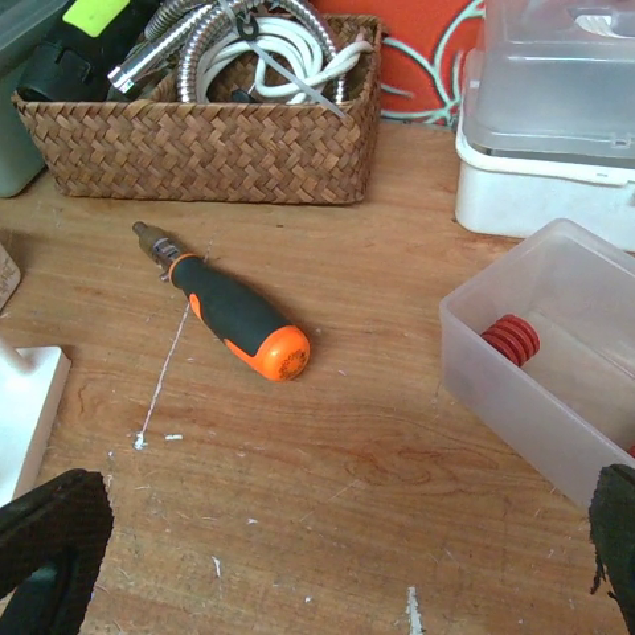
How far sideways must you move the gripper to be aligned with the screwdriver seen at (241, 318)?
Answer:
left 65 mm
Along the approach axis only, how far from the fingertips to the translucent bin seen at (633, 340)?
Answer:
194 mm
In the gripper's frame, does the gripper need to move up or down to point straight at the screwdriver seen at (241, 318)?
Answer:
down
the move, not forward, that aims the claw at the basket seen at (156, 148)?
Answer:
left 146 mm and up 12 mm
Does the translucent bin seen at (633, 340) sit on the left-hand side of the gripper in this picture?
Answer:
no
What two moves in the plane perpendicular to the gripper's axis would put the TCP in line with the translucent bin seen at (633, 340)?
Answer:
right 165 mm and down 76 mm
